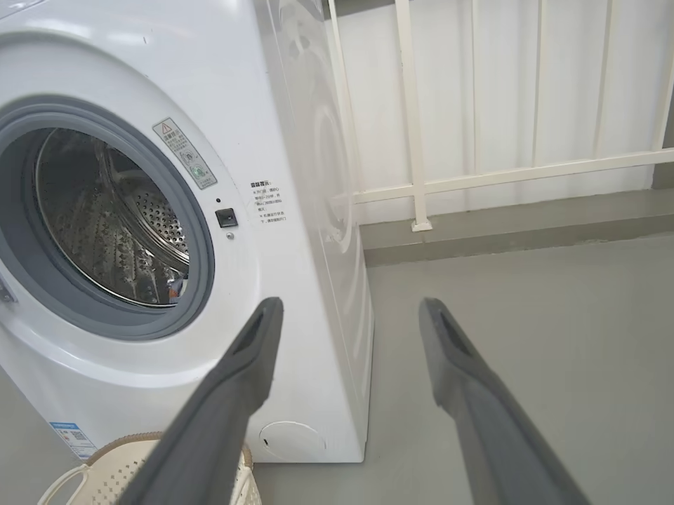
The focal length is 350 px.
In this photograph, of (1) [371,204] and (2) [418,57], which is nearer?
(2) [418,57]

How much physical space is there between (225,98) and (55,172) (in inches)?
16.54

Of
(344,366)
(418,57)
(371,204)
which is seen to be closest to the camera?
(344,366)

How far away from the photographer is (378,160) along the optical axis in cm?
114.5

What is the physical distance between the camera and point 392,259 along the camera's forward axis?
1.16 m

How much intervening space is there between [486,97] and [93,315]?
113.3 cm

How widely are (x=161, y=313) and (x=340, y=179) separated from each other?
0.36 m

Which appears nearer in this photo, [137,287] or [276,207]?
[276,207]

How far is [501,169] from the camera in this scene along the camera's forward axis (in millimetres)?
1133

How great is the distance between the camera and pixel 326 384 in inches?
19.06

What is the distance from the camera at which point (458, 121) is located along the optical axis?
1.08 meters

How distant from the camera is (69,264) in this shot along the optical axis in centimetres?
55.2

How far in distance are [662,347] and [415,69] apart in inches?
36.37

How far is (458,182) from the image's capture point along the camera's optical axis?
111.2 cm

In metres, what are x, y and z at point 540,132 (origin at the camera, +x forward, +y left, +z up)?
(1.054, -0.633, 0.374)

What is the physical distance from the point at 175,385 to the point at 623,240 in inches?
49.17

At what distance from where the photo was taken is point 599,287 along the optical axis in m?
0.85

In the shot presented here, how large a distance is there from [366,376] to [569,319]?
19.48 inches

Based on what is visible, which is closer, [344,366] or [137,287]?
[344,366]

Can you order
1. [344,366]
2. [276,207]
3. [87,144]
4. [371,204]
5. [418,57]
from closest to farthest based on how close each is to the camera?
[276,207] < [344,366] < [87,144] < [418,57] < [371,204]

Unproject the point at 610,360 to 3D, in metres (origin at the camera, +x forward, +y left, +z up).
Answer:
(0.655, -0.533, -0.212)

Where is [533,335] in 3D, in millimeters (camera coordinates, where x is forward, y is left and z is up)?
(758, -437, -185)

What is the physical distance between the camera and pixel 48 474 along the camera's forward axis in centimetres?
67.4
